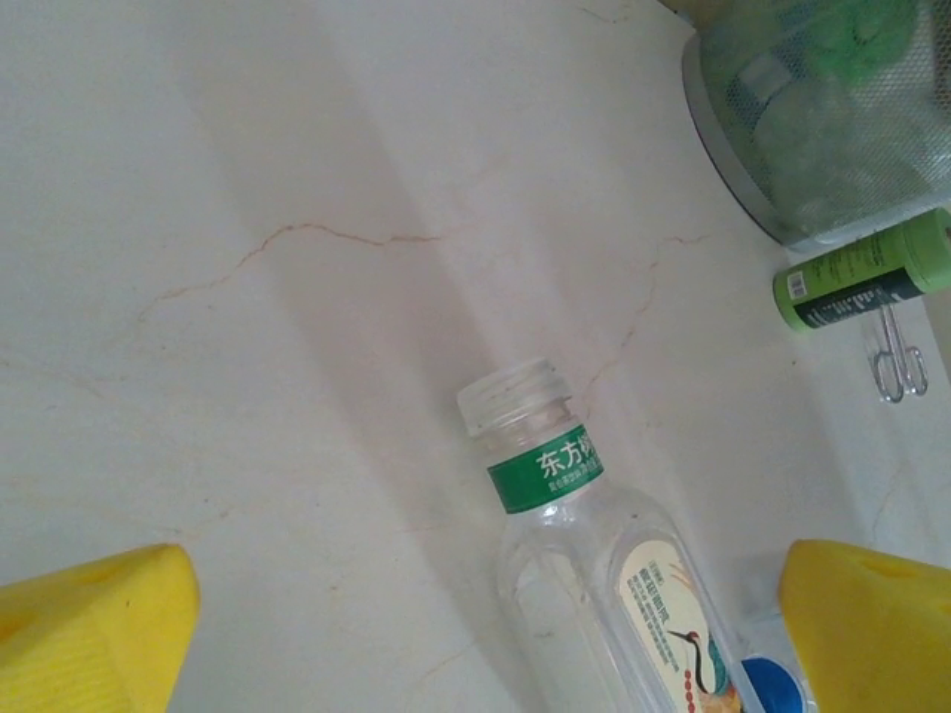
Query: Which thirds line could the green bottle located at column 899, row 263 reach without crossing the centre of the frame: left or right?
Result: right
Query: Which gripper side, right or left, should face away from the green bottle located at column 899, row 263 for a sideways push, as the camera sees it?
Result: left
